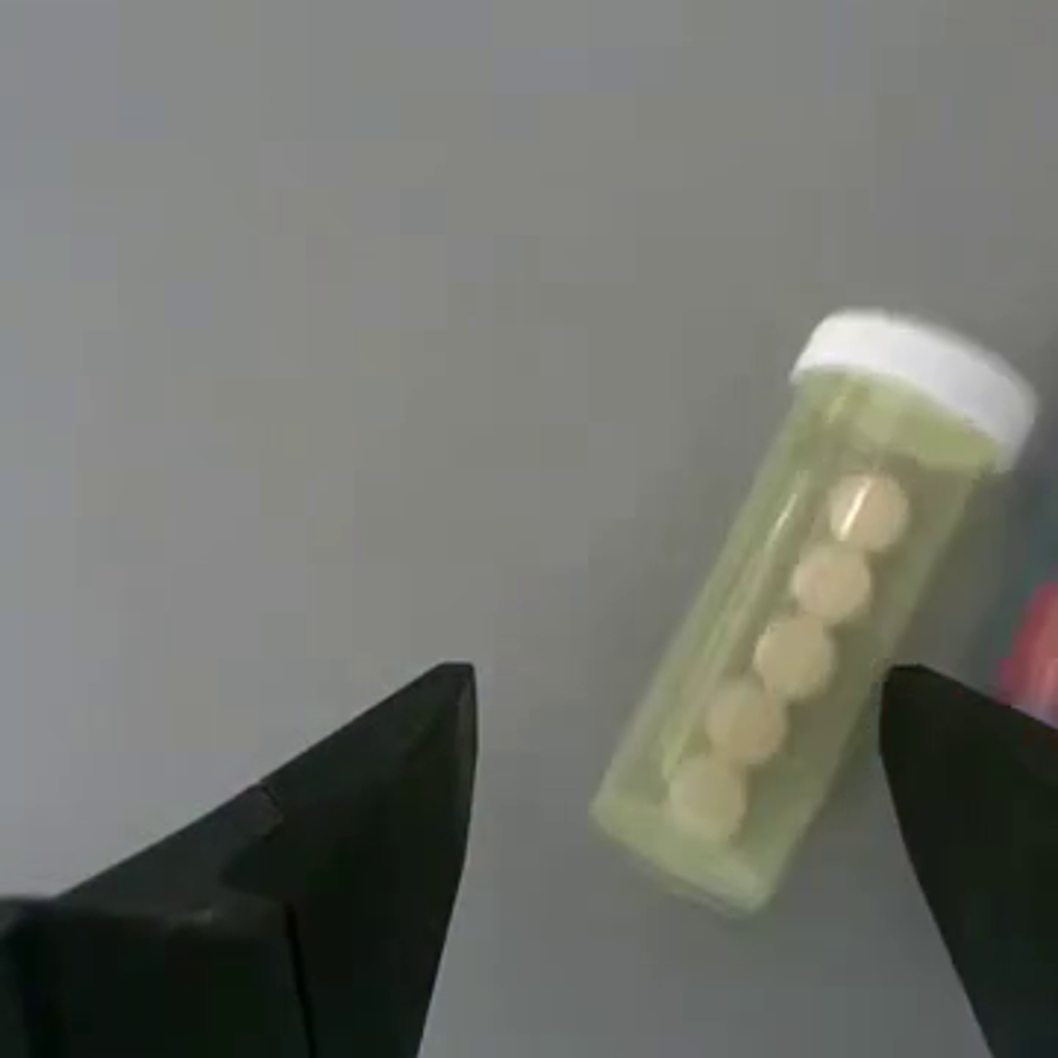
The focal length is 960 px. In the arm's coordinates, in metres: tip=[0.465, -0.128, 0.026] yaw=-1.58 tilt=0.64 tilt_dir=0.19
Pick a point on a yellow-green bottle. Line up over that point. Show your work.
Yellow-green bottle: at (821, 601)
Spot straight below the gripper: (688, 710)
Offset right in the picture ≈ 0.016 m
Offset up in the picture ≈ 0.012 m
Picture right, in the arm's axes = (cos(yaw), sin(yaw)) = (cos(-1.58), sin(-1.58)) = (-0.009, -1.000)
Picture up, in the arm's axes = (-sin(yaw), cos(yaw)) = (1.000, -0.009)
Move = offset right · picture right + offset up · picture up = 0.016 · (-0.009, -1.000) + 0.012 · (1.000, -0.009) = (0.012, -0.016) m
New position = tip + move = (0.465, -0.128) + (0.012, -0.016) = (0.477, -0.144) m
Distance to move = √(0.012² + (-0.016)²) = 0.02000 m
Lined up before moving (within 0.02 m)? 0.02000 ≥ 0.02, so no
